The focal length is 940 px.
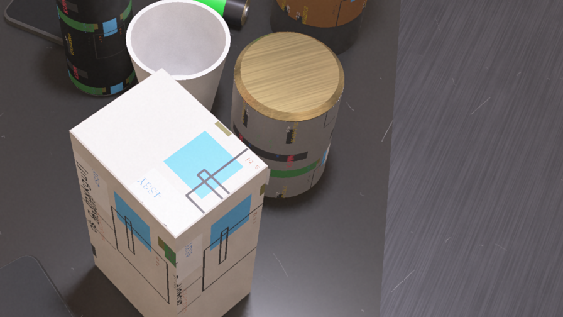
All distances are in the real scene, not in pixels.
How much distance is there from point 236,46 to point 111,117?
0.266m

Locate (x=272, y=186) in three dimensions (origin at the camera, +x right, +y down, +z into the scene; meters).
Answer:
(-0.007, 0.020, 0.678)

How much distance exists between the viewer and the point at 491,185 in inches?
28.37

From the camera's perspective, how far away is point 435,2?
81.5 cm

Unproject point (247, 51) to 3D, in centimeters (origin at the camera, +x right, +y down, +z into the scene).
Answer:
(-2.3, -7.1, 62.8)

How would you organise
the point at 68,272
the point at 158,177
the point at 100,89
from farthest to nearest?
the point at 100,89 → the point at 68,272 → the point at 158,177

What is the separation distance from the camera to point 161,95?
0.530m

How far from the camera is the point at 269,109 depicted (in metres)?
0.606

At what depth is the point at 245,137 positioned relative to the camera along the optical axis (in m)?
0.644

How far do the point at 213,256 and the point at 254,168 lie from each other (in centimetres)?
6.9

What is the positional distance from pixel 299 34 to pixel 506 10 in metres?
0.259

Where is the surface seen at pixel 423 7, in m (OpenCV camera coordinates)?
(0.123, -0.131, 0.811)

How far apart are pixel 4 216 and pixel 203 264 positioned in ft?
0.655

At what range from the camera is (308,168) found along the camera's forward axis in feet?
2.190

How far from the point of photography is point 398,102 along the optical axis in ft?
2.475

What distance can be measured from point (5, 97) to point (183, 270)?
276mm

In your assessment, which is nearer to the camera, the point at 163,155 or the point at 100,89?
the point at 163,155

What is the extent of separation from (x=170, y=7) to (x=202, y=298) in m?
0.227

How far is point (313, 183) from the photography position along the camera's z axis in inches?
27.45

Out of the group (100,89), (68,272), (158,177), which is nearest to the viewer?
(158,177)

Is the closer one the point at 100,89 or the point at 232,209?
the point at 232,209

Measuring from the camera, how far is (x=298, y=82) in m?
0.619
